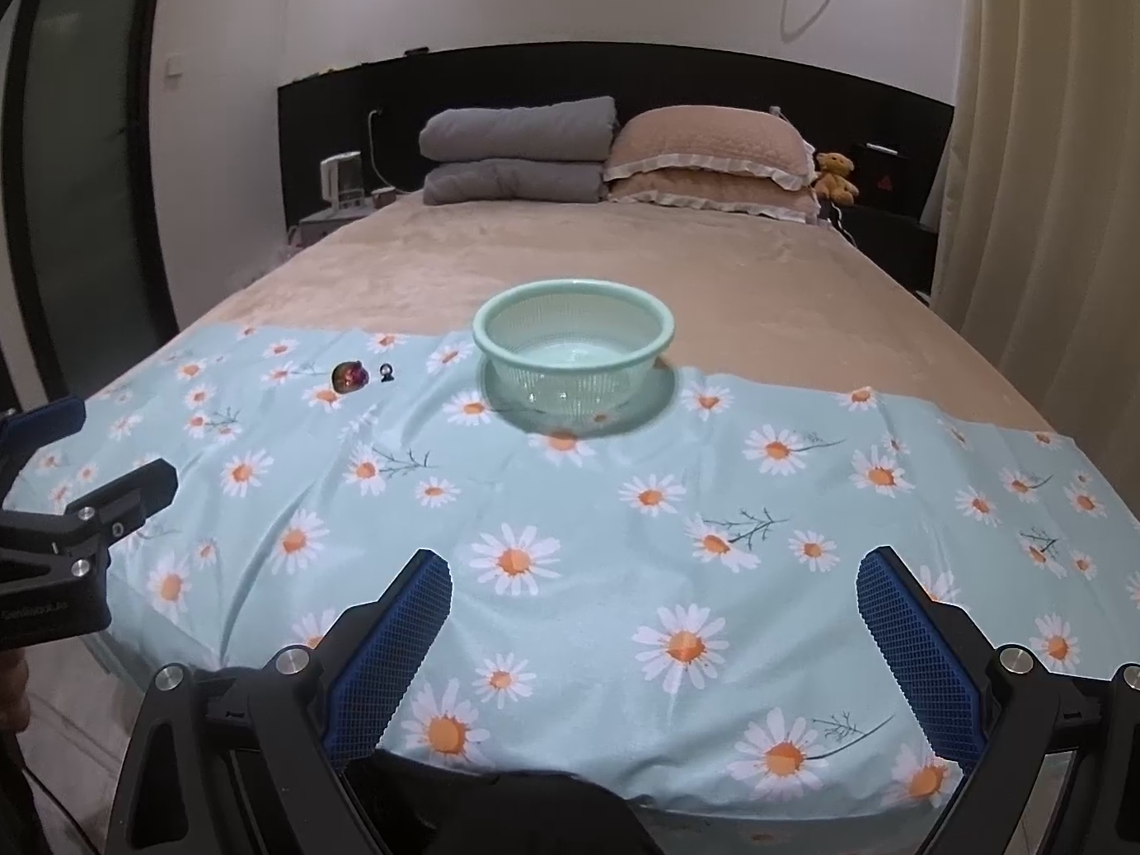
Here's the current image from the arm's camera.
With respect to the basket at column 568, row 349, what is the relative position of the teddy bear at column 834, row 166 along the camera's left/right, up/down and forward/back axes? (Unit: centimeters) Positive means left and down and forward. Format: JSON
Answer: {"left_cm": -81.6, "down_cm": -86.7, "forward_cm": 108.6}
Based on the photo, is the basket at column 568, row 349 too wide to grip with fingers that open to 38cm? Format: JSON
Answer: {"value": false}
